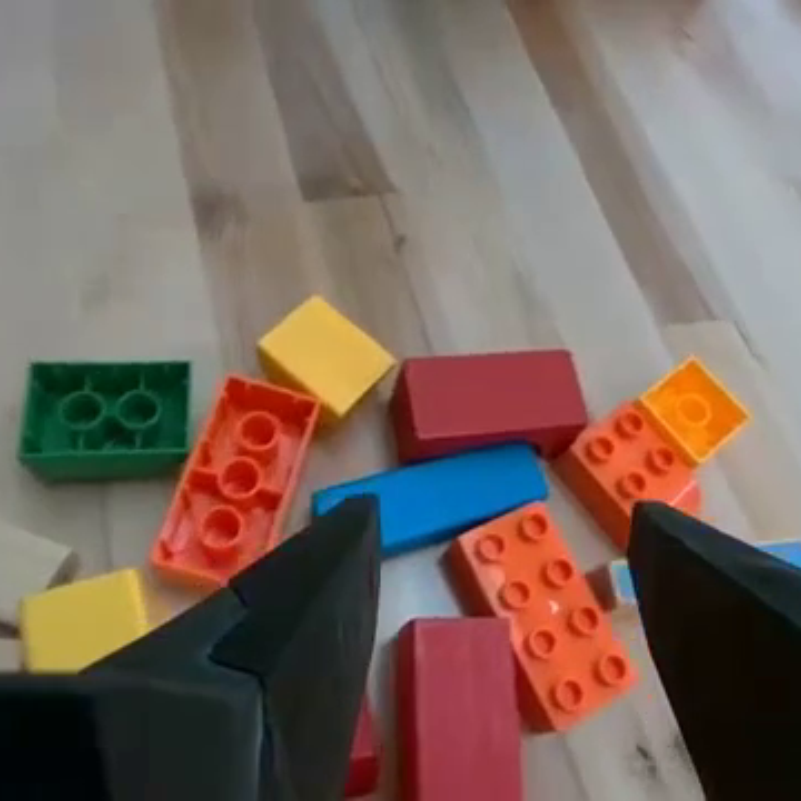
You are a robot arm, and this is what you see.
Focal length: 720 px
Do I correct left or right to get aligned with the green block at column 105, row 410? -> Left
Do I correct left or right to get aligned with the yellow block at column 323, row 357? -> Left
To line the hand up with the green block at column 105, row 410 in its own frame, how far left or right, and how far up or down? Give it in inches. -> 4.5 inches to the left / 0.9 inches down
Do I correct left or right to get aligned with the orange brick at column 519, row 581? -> Right
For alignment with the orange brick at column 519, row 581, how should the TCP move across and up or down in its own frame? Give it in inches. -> 0.5 inches to the right / 2.8 inches down
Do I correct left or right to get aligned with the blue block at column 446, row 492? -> Left
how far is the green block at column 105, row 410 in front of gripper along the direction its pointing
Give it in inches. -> 4.3 inches
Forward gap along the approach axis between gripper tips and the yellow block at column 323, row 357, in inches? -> 5.4 inches
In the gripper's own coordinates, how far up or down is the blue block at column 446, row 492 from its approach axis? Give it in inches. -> 2.1 inches down
